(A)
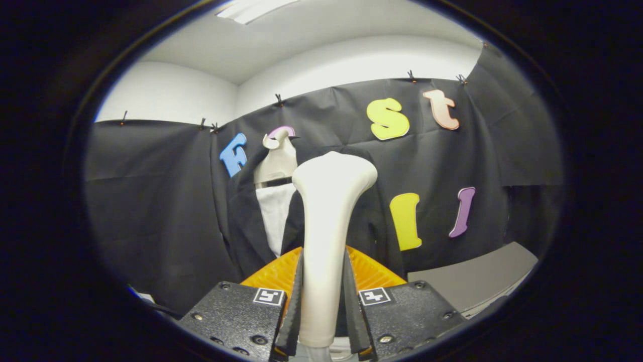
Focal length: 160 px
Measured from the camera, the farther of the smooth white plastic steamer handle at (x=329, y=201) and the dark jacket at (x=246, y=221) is the dark jacket.
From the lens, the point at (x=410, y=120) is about 64.5 centimeters away.
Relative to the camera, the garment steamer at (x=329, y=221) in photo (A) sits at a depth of 13.0 centimeters.
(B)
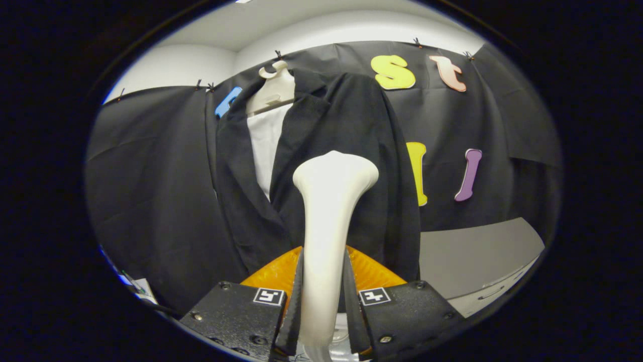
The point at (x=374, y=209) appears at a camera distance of 24.6 centimeters.
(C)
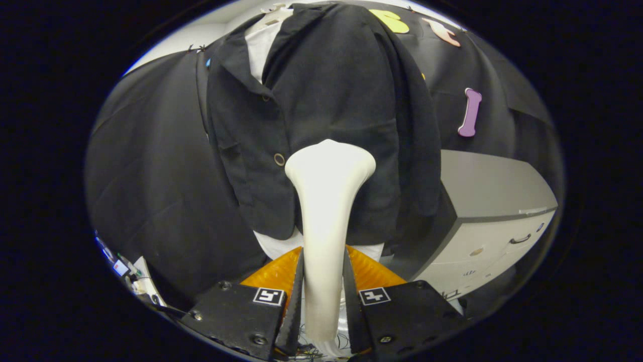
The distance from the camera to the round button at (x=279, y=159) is 24.7 centimeters.
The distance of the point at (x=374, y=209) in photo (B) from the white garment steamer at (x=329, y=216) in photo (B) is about 13.8 centimeters.
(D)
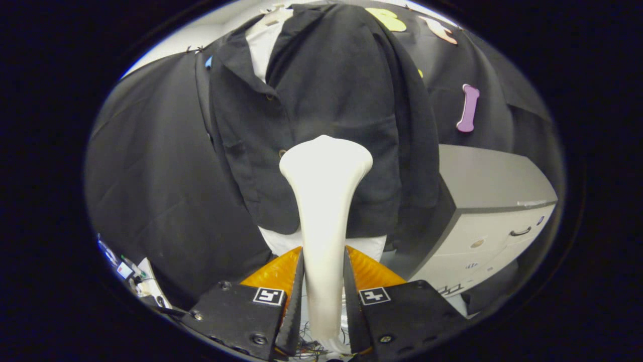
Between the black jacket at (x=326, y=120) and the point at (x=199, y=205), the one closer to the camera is the black jacket at (x=326, y=120).
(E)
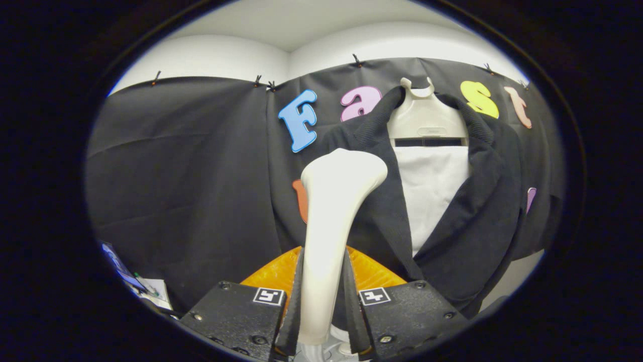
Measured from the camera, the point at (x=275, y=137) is 83.0 centimeters away.
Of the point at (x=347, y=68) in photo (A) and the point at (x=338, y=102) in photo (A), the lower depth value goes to the point at (x=338, y=102) in photo (A).
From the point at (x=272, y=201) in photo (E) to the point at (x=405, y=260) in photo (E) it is 76.8 centimeters.
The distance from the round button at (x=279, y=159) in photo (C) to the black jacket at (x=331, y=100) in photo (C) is 13.0 centimeters.
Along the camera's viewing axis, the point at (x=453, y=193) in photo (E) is 17.2 centimeters out.
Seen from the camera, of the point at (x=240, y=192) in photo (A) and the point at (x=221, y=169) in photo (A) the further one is the point at (x=221, y=169) in photo (A).
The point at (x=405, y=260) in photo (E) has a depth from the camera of 18.6 centimeters.
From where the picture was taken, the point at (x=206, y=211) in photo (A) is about 79.2 centimeters away.
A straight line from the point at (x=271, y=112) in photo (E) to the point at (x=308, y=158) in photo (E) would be 41.9 centimeters long.
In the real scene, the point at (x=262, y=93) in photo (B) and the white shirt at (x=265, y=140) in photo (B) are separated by 13.6 centimeters, point to point.
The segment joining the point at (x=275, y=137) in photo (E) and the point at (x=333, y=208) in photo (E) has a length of 81.5 centimeters.
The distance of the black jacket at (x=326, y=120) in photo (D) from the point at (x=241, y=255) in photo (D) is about 117.0 centimeters.
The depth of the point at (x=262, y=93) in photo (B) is 28.4 centimeters.
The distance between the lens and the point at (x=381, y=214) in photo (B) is 24.8 centimeters.
